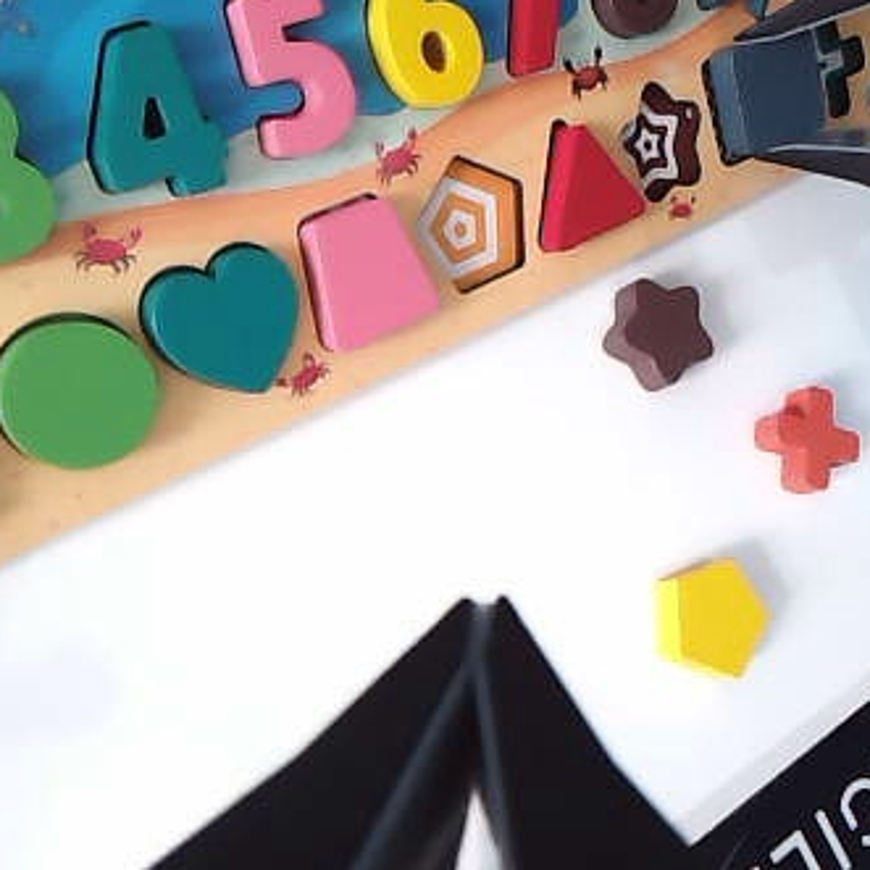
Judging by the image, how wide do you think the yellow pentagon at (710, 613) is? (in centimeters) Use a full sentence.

The span of the yellow pentagon at (710, 613) from edge to edge is 3.4cm.

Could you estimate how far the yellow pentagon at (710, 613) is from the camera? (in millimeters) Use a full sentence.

The yellow pentagon at (710, 613) sits 331mm from the camera.

